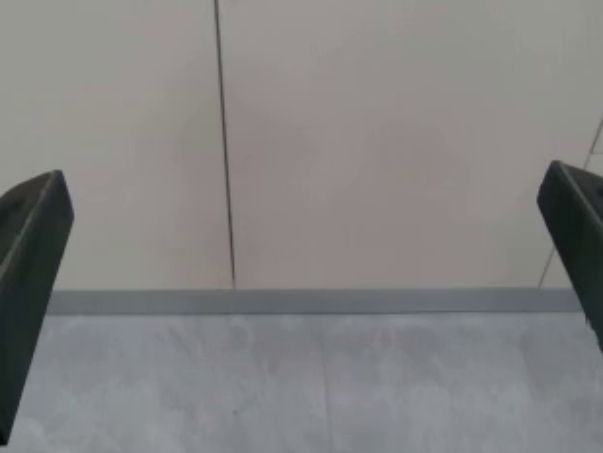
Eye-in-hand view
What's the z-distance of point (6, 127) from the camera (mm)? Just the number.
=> 665
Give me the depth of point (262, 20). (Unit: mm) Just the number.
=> 608
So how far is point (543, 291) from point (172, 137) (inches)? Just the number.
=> 24
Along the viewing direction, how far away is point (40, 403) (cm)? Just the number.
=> 86
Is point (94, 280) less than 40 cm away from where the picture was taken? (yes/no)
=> no
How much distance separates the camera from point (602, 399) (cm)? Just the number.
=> 89
